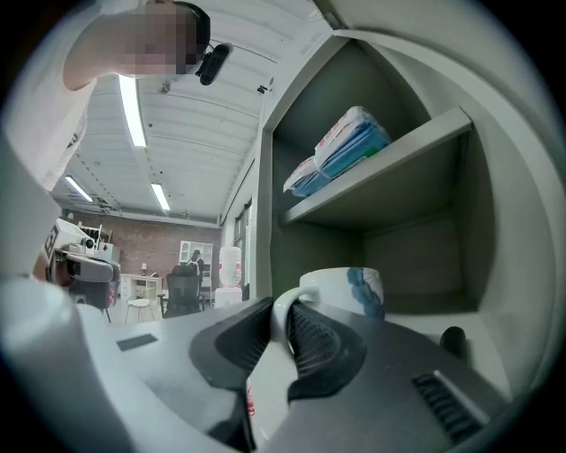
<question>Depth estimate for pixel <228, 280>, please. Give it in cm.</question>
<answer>134.8</answer>
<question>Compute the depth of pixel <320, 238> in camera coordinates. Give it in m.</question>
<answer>0.289</answer>
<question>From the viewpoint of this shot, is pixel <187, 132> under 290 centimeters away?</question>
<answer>yes</answer>
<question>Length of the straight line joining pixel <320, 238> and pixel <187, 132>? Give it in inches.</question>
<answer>92.3</answer>
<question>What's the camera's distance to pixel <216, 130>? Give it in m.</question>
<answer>1.532</answer>
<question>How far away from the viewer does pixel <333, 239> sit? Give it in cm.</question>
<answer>31.6</answer>
